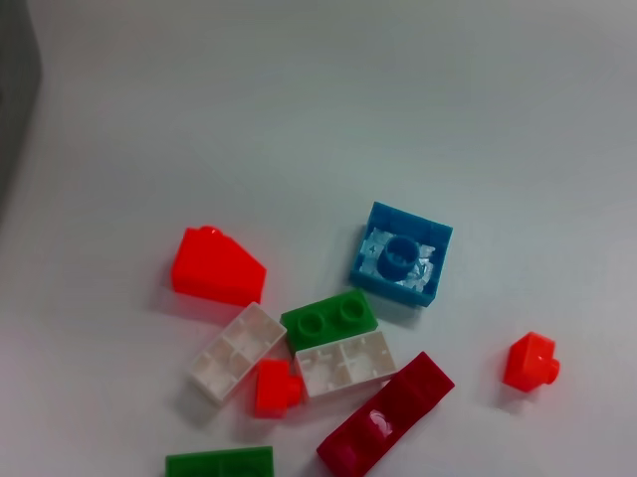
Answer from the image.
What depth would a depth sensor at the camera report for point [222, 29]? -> around 272 millimetres
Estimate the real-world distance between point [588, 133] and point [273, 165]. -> around 142 millimetres
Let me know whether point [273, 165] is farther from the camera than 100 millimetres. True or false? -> true
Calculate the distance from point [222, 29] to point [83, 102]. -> around 70 millimetres
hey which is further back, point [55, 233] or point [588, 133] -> point [588, 133]
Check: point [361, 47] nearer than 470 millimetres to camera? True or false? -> true
